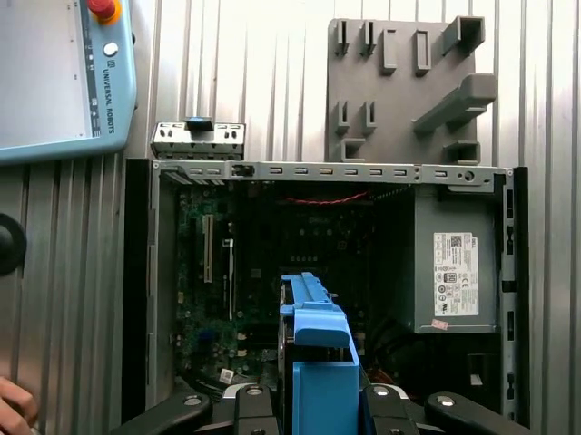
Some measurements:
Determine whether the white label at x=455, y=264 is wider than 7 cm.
No
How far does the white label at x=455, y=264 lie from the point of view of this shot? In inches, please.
13.1 in
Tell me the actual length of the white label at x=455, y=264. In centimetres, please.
7.7 cm
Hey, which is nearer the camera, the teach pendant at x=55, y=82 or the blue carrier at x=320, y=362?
The blue carrier
